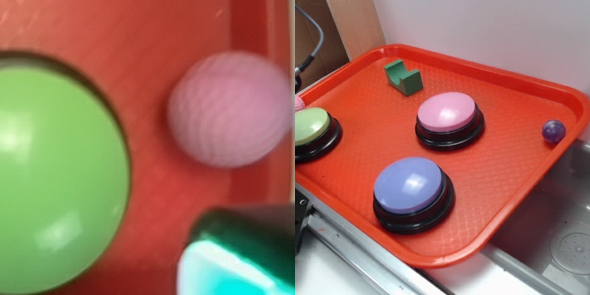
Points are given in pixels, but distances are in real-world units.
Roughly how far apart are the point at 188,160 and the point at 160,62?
4.2 centimetres

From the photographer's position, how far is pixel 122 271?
18.4 cm

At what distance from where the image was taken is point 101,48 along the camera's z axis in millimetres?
179

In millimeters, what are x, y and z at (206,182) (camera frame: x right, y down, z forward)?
(24, 15, 196)

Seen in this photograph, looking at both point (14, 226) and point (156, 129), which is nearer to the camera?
point (14, 226)

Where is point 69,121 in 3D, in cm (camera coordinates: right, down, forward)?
(-2.4, -0.8, 13.8)

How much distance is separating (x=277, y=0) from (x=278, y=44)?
0.018 metres

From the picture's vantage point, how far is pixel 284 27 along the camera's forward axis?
19.0 centimetres

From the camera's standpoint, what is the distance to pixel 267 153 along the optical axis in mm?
167

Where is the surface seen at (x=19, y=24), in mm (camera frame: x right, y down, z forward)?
(-49, -49, 166)

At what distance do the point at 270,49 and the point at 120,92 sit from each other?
2.40 inches

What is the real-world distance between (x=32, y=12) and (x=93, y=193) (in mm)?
77

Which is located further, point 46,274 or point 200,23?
point 200,23

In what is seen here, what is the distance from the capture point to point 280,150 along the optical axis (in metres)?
0.181

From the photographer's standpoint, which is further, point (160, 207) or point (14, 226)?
point (160, 207)

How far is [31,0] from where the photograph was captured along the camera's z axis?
167mm

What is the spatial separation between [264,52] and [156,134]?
0.053 meters

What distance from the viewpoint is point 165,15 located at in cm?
18.8

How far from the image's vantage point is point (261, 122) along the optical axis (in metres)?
0.158

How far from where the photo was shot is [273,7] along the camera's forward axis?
18.8 centimetres

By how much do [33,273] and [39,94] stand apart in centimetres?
5.7
